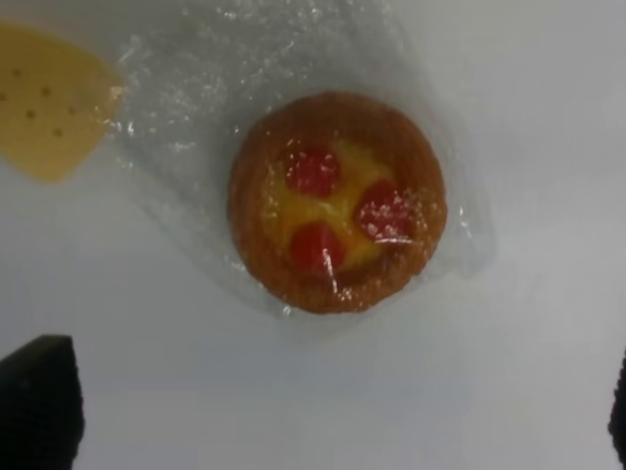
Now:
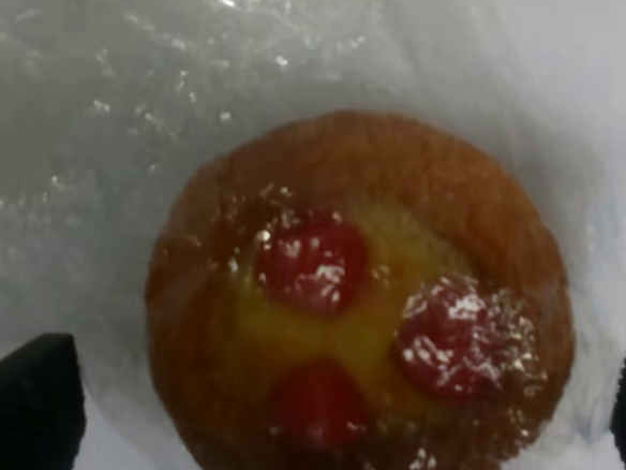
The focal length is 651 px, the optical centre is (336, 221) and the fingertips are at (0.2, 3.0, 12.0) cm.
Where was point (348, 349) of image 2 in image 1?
[332, 218]
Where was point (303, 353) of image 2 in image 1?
[309, 219]
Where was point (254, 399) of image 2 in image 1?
[283, 244]
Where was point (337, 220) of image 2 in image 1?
[328, 150]
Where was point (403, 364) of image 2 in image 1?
[359, 225]
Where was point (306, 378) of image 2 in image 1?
[310, 232]
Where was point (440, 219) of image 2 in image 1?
[379, 151]
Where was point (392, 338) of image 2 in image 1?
[354, 212]
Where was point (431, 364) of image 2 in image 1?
[373, 225]
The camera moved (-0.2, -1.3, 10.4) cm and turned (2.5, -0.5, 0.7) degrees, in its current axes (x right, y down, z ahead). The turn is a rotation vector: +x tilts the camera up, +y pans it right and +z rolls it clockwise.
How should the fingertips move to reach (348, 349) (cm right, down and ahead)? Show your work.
Match in image 1: (332, 218)
Lens distortion: small
Corrected for the turn = (332, 218) rotated by (-2.5, 0.5, -0.7) degrees = (338, 246)
Parallax in y = 246 - 349 = -103 px
Pixels from centre = 246 - 221 = 25 px
Depth = (focal length * move down - pixels from centre * move ahead) / parallax = (651 * (-1.3) - 25 * 10.4) / (-103) = (-846.3 - 260) / (-103) = -1106.3 / (-103) = 10.7 cm
Right of the camera = (x - centre x) * depth / focal length = (348 - 336) * 10.7 / 651 = 0.2 cm
Down from the camera = (y - centre y) * depth / focal length = (349 - 221) * 10.7 / 651 = 2.1 cm
From the fingertips = (right, down, depth) - fingertips = (0.2, 2.1, 10.7) - (0.2, 3.0, 12.0) = (0.0, -0.9, -1.3) cm
Between the fingers? maybe
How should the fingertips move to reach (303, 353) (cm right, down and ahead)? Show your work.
Match in image 1: (309, 219)
Lens distortion: small
Corrected for the turn = (309, 219) rotated by (-2.5, 0.5, -0.7) degrees = (315, 248)
Parallax in y = 248 - 353 = -105 px
Pixels from centre = 248 - 221 = 27 px
Depth = (focal length * move down - pixels from centre * move ahead) / parallax = (651 * (-1.3) - 27 * 10.4) / (-105) = (-846.3 - 280.8) / (-105) = -1127.1 / (-105) = 10.7 cm
Right of the camera = (x - centre x) * depth / focal length = (303 - 336) * 10.7 / 651 = -0.5 cm
Down from the camera = (y - centre y) * depth / focal length = (353 - 221) * 10.7 / 651 = 2.2 cm
From the fingertips = (right, down, depth) - fingertips = (-0.5, 2.2, 10.7) - (0.2, 3.0, 12.0) = (-0.7, -0.8, -1.3) cm
Between the fingers? maybe
